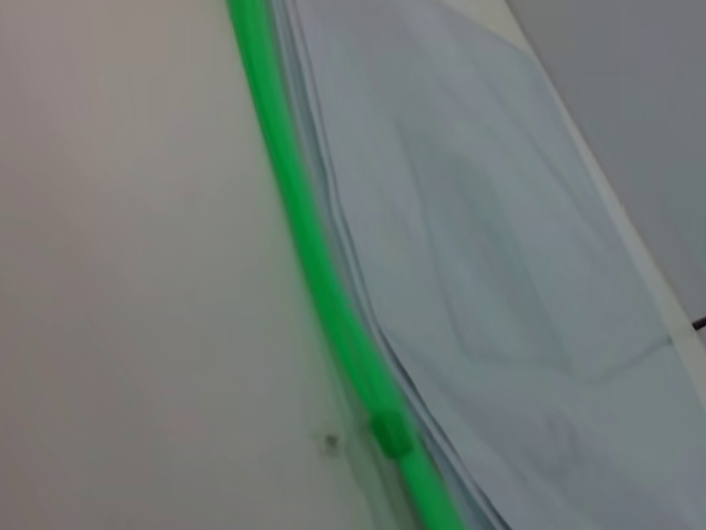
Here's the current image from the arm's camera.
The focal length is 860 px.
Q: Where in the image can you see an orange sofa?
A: Not visible.
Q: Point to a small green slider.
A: (390,432)
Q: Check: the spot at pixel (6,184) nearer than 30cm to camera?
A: Yes.
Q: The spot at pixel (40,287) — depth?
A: Approx. 17.9cm.
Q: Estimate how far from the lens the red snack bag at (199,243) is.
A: Red snack bag not found.
